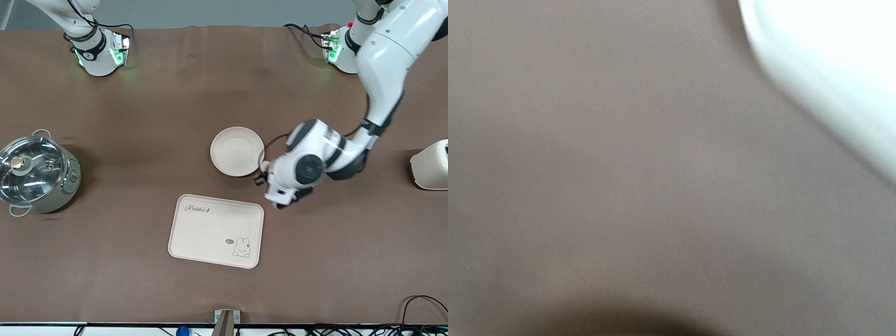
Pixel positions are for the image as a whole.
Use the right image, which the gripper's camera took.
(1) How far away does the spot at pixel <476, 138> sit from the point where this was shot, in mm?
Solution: 193 mm.
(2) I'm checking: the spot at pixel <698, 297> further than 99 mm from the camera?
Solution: Yes.
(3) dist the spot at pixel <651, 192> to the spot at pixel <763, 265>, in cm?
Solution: 5.5 cm.
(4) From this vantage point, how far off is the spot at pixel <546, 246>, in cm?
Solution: 21.2 cm.
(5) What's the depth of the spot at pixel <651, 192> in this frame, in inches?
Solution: 8.2 in.
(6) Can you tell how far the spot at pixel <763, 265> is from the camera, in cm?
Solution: 22.5 cm.
